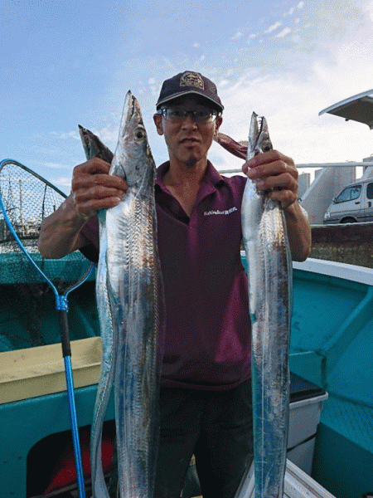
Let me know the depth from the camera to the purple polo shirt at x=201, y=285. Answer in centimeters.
approx. 113.0 centimeters

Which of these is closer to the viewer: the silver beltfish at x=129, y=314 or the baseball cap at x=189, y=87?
the silver beltfish

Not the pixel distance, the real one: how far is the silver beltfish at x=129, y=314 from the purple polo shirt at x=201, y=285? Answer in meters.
approx. 0.363 meters

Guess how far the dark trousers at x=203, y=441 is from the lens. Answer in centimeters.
approx. 122.6 centimeters

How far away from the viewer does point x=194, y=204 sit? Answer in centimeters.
approx. 119.2 centimeters

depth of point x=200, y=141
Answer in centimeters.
approx. 118.9 centimeters

